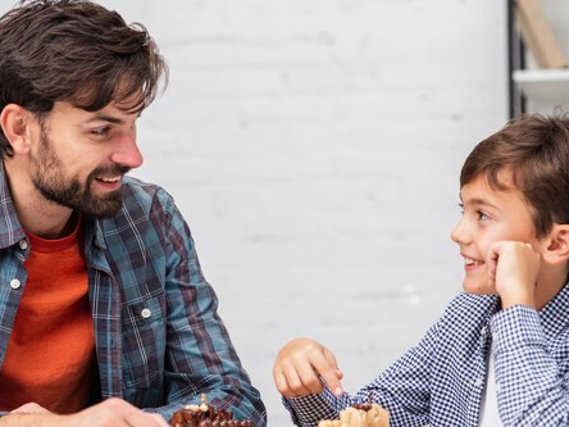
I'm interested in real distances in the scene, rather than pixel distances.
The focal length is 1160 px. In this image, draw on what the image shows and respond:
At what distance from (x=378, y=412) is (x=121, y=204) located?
2.15 ft

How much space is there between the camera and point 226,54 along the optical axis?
3.54 m

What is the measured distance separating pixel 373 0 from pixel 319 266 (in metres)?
0.81

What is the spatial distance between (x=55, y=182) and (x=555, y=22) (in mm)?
1966

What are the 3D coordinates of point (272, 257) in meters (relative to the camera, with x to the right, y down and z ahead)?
(-0.04, 0.13, 3.48)

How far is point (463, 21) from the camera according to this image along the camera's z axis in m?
3.40

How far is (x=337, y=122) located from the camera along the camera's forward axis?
11.3 feet

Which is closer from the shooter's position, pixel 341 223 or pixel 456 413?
pixel 456 413

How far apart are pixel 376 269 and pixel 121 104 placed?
1695 millimetres

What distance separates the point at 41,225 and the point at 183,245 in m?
0.26

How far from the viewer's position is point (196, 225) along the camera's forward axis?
3.52 metres

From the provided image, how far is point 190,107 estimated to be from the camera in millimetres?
3549

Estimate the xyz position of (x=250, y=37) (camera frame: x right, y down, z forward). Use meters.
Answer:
(-0.10, -0.53, 3.53)

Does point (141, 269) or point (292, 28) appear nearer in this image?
point (141, 269)

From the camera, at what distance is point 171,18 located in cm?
358

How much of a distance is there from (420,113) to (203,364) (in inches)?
66.7

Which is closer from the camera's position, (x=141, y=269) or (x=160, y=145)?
(x=141, y=269)

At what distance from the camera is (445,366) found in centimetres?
176

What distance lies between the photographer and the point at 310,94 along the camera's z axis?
3473 mm

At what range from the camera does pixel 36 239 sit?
72.8 inches

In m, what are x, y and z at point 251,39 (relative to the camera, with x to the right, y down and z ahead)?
(-0.10, -0.53, 3.53)
